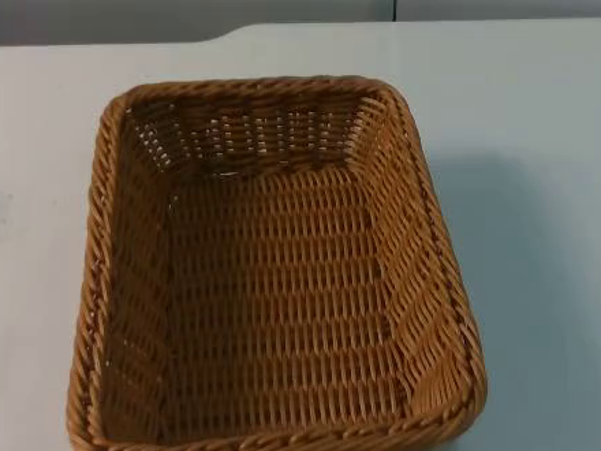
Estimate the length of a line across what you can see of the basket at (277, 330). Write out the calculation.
Actual span ≈ 19.7 cm
Opposite edges: (82, 289), (459, 275)
Apparent span = √((459 - 82)² + (289 - 275)²) = 377 px
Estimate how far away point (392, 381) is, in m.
0.474
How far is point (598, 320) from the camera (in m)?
0.519
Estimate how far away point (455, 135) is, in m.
0.640
